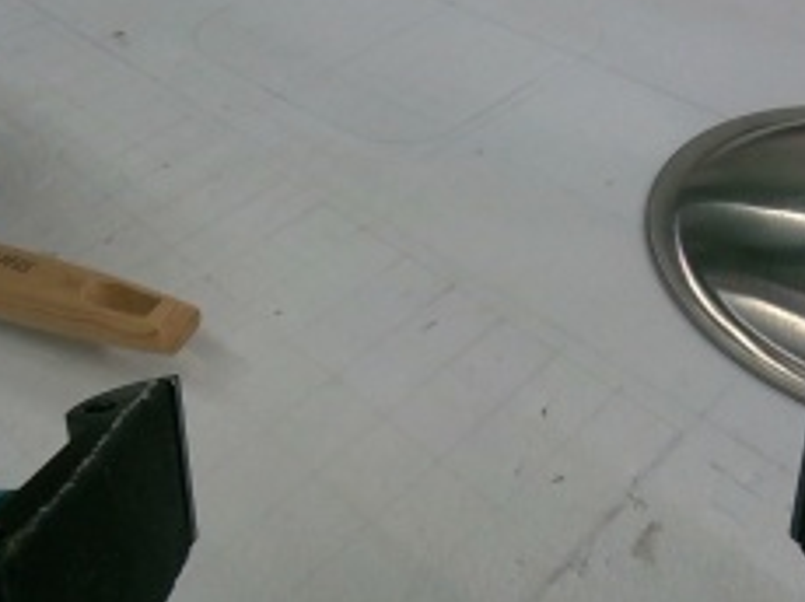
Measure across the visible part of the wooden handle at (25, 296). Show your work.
Real span ≈ 2.1 cm
Edges: (18, 324), (37, 253)
Span in pixels = √((37 − 18)² + (324 − 253)²) = 73 px
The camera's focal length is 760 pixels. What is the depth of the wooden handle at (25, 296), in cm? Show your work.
Depth = focal length × real span ÷ span in pixels = 760 × 2.1 ÷ 73 = 21.9 cm
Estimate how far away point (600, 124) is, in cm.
27.5
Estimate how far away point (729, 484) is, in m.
0.181
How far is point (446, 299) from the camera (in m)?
0.222
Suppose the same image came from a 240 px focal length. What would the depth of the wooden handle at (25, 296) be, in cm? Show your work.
Depth = focal length × real span ÷ span in pixels = 240 × 2.1 ÷ 73 = 6.9 cm
